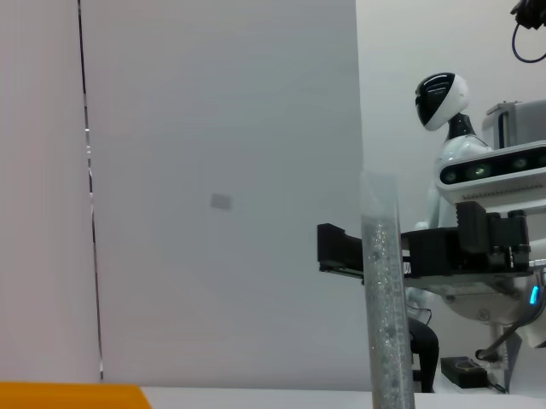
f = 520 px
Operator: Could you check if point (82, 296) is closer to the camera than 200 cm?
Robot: Yes
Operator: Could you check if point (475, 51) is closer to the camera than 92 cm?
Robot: No
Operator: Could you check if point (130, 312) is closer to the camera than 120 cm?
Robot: Yes
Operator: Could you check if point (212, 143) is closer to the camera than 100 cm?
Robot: Yes
